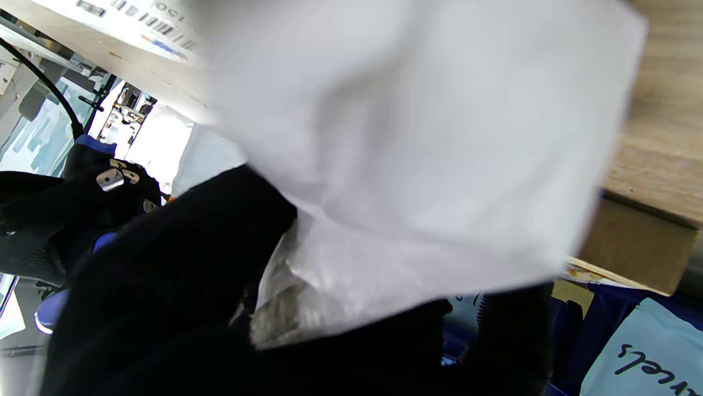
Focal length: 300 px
Out of the surface at (x=654, y=175) and the surface at (x=679, y=56), which is closer in?
surface at (x=679, y=56)
Out of the surface at (x=685, y=236) and the surface at (x=642, y=144), which is closer in?
surface at (x=642, y=144)
Out of the surface at (x=645, y=204) and the surface at (x=560, y=303), which is closer in?
surface at (x=645, y=204)
How far is the surface at (x=674, y=63) from me, looking through this camera in inches? Just the number.
2.6
If I drew a straight line from the surface at (x=685, y=236) to the surface at (x=645, y=204), how long would it be in inches? Just the number.
0.8
